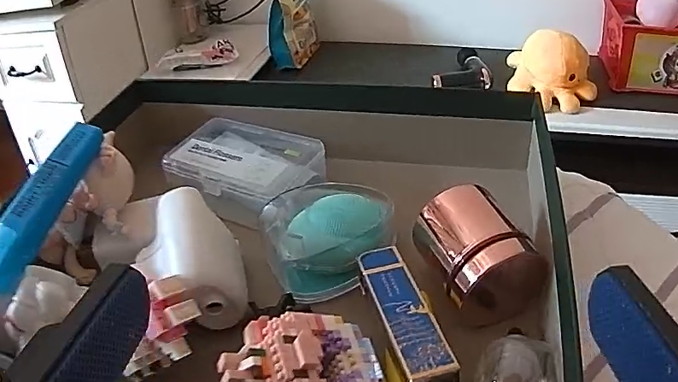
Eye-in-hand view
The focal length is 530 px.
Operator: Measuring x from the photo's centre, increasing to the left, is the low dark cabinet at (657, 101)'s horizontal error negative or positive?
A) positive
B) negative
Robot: B)
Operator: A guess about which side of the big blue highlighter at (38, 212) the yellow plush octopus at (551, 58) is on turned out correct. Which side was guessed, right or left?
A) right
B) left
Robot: A)
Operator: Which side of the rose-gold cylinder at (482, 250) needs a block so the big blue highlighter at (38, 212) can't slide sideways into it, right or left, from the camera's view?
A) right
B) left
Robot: B)
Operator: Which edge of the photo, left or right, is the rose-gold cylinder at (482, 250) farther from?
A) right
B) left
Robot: B)
